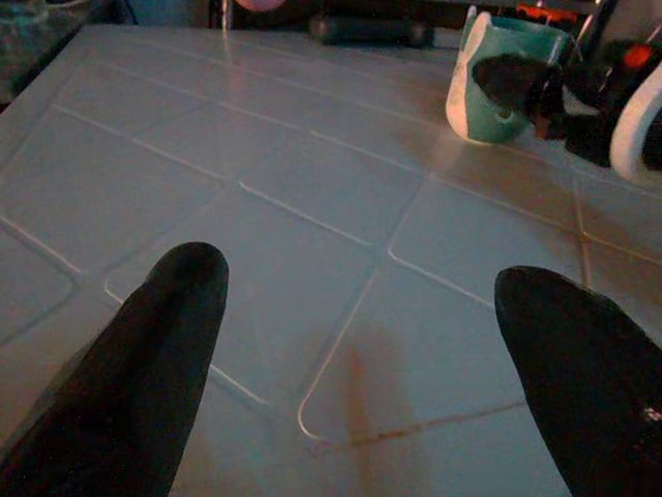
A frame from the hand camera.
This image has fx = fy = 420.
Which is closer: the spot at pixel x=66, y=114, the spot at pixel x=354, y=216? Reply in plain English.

The spot at pixel x=354, y=216 is nearer the lens.

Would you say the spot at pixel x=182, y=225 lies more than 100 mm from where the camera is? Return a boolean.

True

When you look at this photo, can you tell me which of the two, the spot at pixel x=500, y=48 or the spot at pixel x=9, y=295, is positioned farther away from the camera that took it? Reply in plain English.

The spot at pixel x=500, y=48 is farther.

